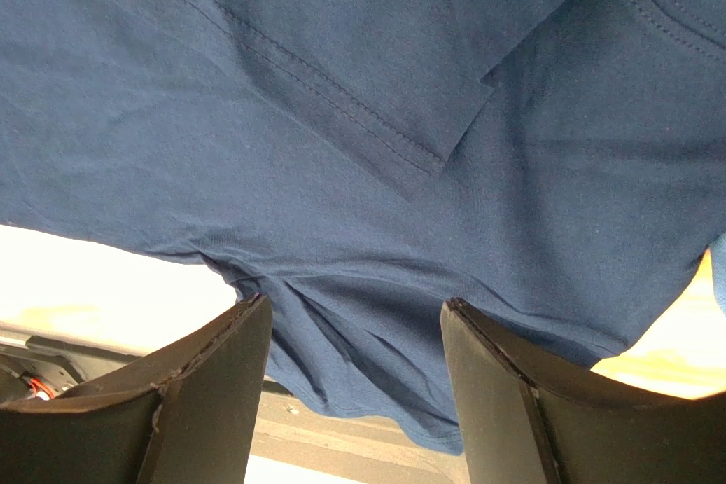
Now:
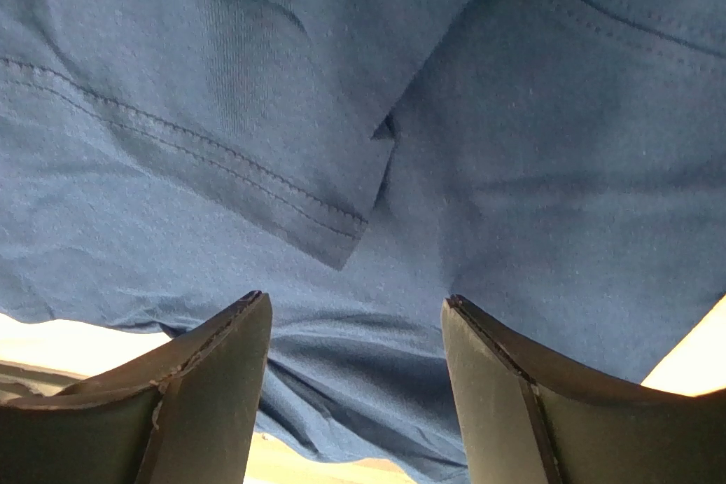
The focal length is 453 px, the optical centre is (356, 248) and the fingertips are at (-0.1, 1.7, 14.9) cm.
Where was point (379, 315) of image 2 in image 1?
[422, 261]
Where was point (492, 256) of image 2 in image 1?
[531, 209]
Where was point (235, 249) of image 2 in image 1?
[306, 181]
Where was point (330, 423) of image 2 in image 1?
[348, 367]
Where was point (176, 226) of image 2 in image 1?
[256, 154]
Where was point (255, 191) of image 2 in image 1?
[350, 123]
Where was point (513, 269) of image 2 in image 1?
[545, 223]
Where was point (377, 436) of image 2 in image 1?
[388, 386]
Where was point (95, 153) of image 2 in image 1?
[205, 72]
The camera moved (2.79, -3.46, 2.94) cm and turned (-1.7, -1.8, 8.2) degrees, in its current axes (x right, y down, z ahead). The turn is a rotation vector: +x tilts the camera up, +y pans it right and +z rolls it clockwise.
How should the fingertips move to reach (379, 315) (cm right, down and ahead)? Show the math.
In image 1: (422, 261)
Lens distortion: small
Without the rotation = (422, 261) rotated by (1.7, 1.8, -8.2) degrees = (437, 237)
Shift in y = 237 − 315 = -78 px
Pixels from centre = 237 − 248 = -11 px
Depth = (focal length × move down − pixels from centre × move ahead) ÷ shift = (453 × (-3.46) − (-11) × 2.94) ÷ (-78) = (-1567.38 − (-32.34)) ÷ (-78) = -1535.04 ÷ (-78) = 19.7 cm
Right of the camera = (x − centre x) × depth ÷ focal length = (379 − 356) × 19.7 ÷ 453 = 1.0 cm
Down from the camera = (y − centre y) × depth ÷ focal length = (315 − 248) × 19.7 ÷ 453 = 2.9 cm
From the fingertips = (right, down, depth) − fingertips = (1.0, 2.9, 19.7) − (-0.1, 1.7, 14.9) = (1.1, 1.2, 4.8) cm
Between the fingers? no
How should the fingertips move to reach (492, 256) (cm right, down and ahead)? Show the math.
In image 1: (531, 209)
Lens distortion: small
Without the rotation = (531, 209) rotated by (1.7, 1.8, -8.2) degrees = (540, 169)
Shift in y = 169 − 256 = -87 px
Pixels from centre = 169 − 248 = -79 px
Depth = (focal length × move down − pixels from centre × move ahead) ÷ shift = (453 × (-3.46) − (-79) × 2.94) ÷ (-87) = (-1567.38 − (-232.26)) ÷ (-87) = -1335.12 ÷ (-87) = 15.3 cm
Right of the camera = (x − centre x) × depth ÷ focal length = (492 − 356) × 15.3 ÷ 453 = 4.6 cm
Down from the camera = (y − centre y) × depth ÷ focal length = (256 − 248) × 15.3 ÷ 453 = 0.3 cm
From the fingertips = (right, down, depth) − fingertips = (4.6, 0.3, 15.3) − (-0.1, 1.7, 14.9) = (4.7, -1.4, 0.4) cm
Between the fingers? maybe
